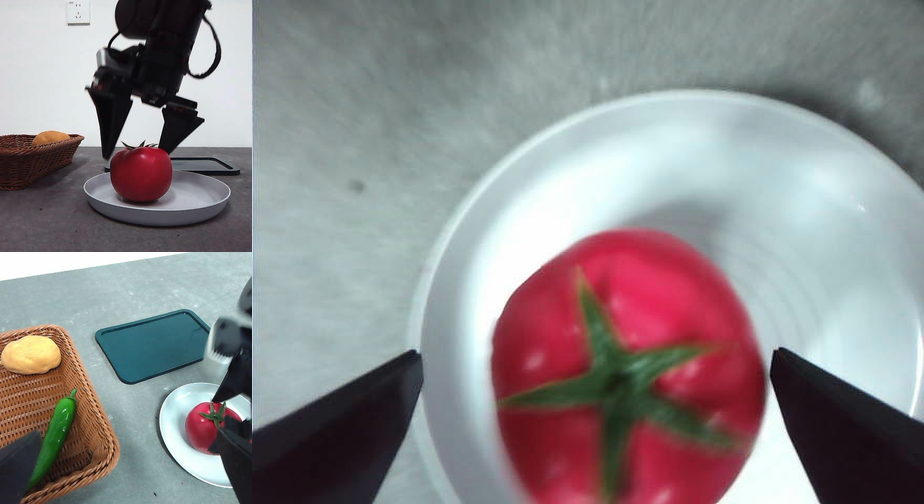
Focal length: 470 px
Of the tomato at pixel <629, 368> and the plate at pixel <567, 179>, the one closer to the gripper's fingertips is the tomato.
